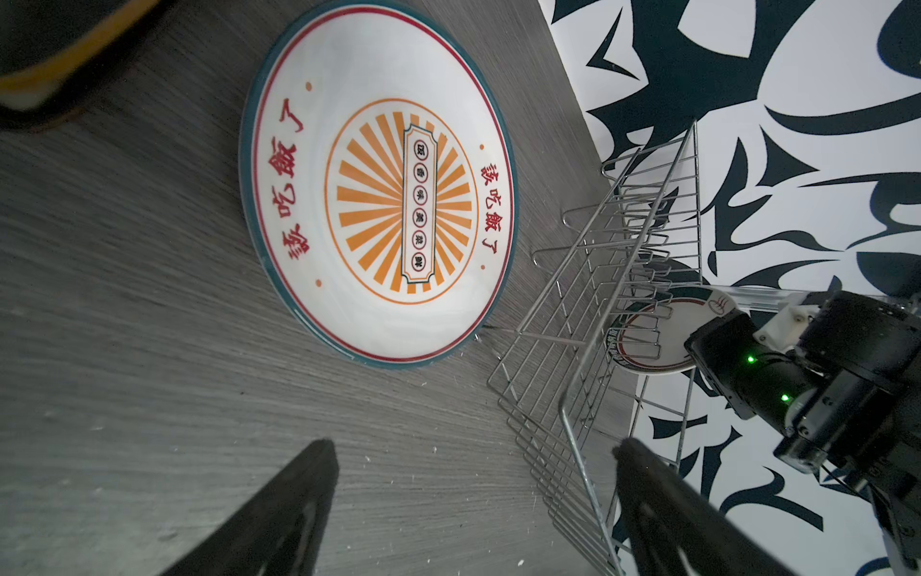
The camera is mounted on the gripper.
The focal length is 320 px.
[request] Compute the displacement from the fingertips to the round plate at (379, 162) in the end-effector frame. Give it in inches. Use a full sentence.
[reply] To touch the round plate at (379, 162), the robot must shift its gripper 2.2 inches left, 2.2 inches up and 5.8 inches forward.
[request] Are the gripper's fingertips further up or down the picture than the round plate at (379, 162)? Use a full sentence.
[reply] In the picture, the gripper's fingertips appear further down.
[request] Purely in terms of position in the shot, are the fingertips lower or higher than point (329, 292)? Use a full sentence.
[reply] The fingertips are lower in the shot.
